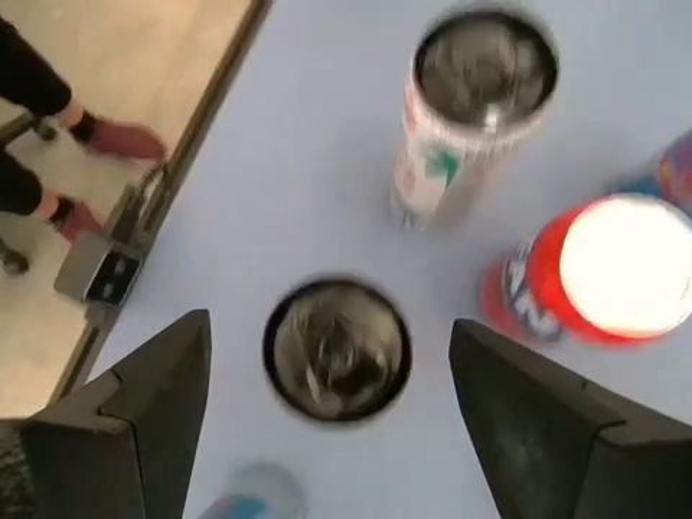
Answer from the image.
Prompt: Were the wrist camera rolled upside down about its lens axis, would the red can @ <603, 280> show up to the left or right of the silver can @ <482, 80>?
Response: left

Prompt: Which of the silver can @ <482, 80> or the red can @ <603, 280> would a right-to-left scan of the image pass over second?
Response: the silver can

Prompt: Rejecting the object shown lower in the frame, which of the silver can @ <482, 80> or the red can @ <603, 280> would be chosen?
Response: the silver can

